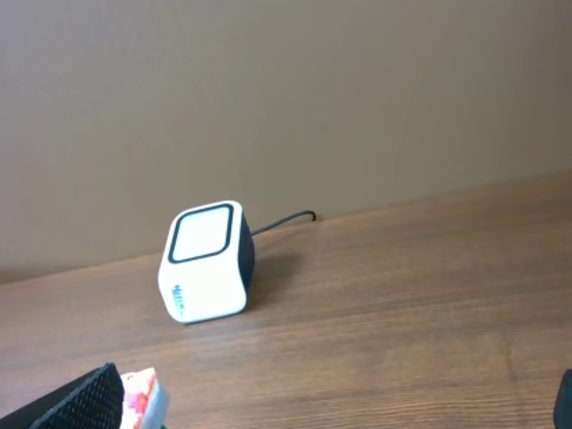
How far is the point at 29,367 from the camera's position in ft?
1.70

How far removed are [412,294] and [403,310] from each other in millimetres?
25

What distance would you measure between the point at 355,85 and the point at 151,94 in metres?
0.27

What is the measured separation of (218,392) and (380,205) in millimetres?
349

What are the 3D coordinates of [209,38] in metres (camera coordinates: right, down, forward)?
(-0.091, -0.217, 0.572)

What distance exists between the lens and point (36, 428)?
0.07 m

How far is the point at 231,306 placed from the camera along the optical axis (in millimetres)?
483

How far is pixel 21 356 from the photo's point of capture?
546 mm

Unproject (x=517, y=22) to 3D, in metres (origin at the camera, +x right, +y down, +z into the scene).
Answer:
(0.270, -0.225, 0.498)

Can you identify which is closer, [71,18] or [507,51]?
[507,51]

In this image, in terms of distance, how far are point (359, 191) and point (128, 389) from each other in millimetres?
440

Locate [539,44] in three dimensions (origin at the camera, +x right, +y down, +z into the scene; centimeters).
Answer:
(30.1, -20.2, 50.3)

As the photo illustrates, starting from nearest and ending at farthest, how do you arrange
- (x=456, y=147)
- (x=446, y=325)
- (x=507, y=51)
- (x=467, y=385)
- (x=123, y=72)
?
(x=467, y=385), (x=446, y=325), (x=507, y=51), (x=456, y=147), (x=123, y=72)

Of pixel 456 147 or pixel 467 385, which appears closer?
pixel 467 385

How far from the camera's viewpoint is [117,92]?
0.62 meters

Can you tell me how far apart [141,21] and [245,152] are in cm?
20.2

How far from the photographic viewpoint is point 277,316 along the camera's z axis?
0.46 metres

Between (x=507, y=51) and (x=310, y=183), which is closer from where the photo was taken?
(x=507, y=51)

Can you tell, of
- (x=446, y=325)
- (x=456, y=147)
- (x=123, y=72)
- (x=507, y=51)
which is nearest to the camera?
(x=446, y=325)

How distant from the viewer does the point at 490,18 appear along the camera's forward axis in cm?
50.3

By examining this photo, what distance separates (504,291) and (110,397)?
0.37 metres

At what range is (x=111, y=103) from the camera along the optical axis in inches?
24.92

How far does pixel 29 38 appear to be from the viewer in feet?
2.01
